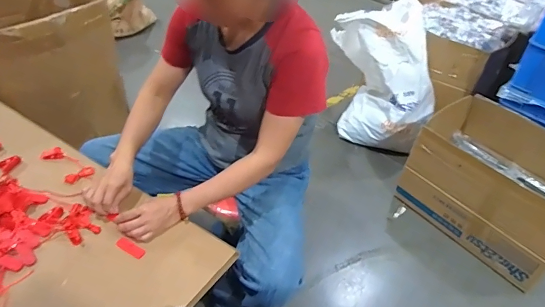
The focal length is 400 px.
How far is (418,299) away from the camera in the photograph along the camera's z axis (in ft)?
3.889

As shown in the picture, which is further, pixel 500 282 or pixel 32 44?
pixel 500 282

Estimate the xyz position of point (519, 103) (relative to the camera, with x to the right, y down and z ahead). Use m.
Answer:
(0.866, -0.174, 1.388)

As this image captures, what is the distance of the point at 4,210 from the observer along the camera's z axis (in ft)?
2.558

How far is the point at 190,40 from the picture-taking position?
857 mm

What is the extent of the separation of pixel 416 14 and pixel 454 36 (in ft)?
0.656

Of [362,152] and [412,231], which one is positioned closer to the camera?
[412,231]

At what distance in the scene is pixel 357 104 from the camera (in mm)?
1746

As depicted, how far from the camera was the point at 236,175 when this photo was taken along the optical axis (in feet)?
2.685

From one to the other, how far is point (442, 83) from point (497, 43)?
249 mm

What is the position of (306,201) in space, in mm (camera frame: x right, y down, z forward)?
(131, 182, 1514)

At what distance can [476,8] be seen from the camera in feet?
6.128

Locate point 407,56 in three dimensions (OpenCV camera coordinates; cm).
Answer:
(48.9, -34.8, 145.4)

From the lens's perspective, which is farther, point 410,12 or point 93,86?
point 410,12

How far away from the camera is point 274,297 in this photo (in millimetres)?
779

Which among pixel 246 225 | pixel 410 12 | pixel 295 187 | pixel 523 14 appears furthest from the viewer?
pixel 523 14

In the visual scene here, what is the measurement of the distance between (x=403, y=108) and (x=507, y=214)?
1.798 ft

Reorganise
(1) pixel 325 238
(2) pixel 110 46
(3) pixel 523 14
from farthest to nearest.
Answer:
(3) pixel 523 14 > (1) pixel 325 238 > (2) pixel 110 46

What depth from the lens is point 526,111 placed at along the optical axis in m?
1.387

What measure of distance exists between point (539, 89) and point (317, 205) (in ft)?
2.803

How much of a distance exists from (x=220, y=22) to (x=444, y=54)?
121.5 centimetres

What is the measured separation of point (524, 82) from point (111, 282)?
1.399 m

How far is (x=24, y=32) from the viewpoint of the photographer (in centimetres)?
105.5
